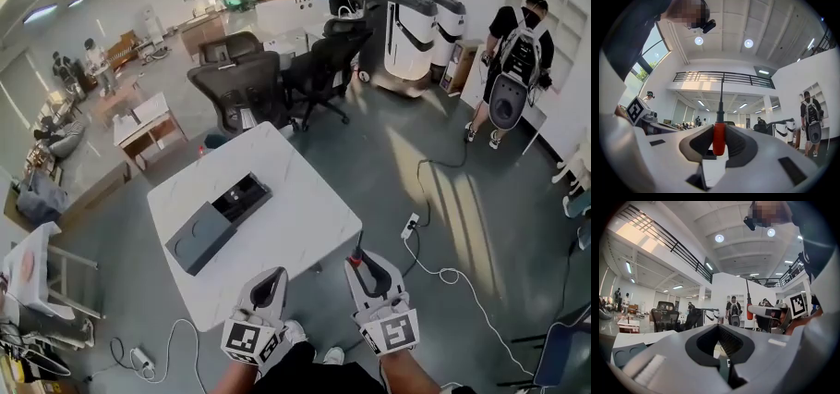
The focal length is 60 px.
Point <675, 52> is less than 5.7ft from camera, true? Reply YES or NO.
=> NO
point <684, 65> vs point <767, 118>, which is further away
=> It's point <684, 65>.
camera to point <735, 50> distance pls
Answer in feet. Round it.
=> About 13ft.
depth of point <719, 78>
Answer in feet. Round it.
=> It's about 10ft away.
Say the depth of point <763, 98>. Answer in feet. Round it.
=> That's 11ft.
